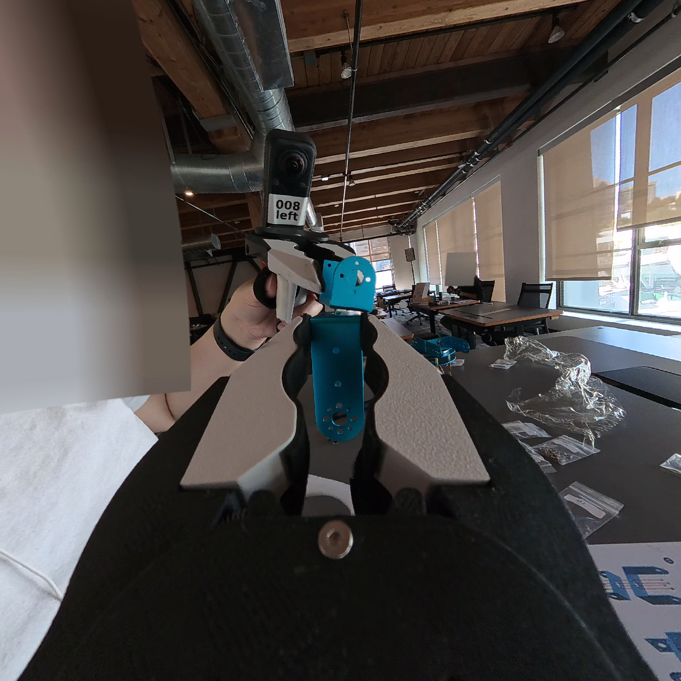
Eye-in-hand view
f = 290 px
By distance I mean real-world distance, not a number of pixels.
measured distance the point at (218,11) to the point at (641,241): 179.6 in
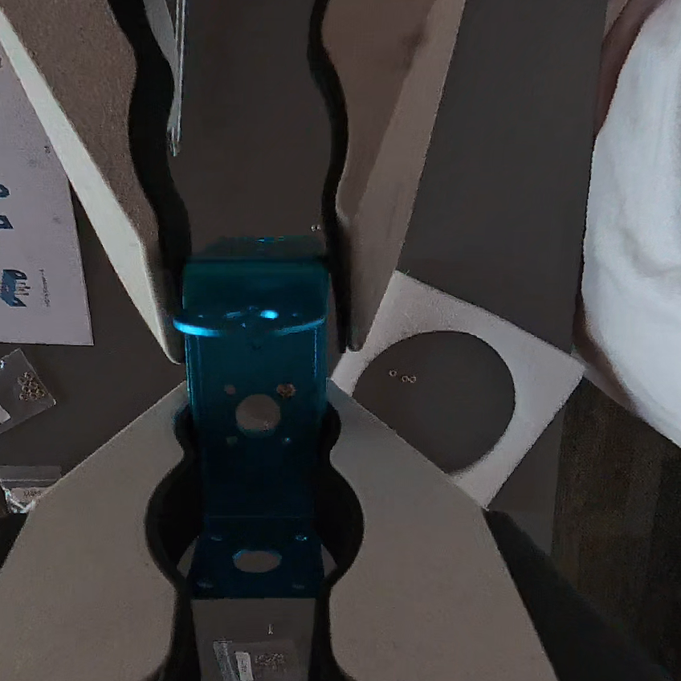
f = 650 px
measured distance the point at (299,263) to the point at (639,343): 9.9 in
